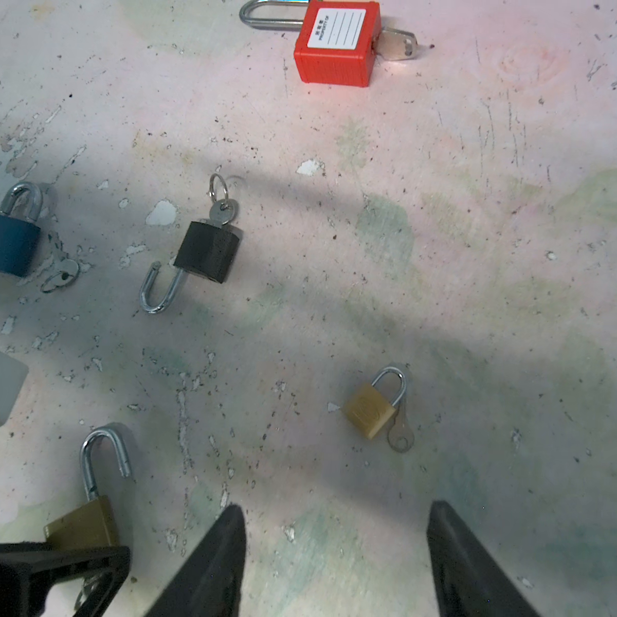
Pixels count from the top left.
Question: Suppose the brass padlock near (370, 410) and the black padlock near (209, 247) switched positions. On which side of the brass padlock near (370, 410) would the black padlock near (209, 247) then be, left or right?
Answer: right

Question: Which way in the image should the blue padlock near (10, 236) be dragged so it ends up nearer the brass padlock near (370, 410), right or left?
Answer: right

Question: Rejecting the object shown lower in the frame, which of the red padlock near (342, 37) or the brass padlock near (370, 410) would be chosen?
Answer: the red padlock

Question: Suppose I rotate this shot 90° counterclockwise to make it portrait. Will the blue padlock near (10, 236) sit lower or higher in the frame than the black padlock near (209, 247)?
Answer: lower

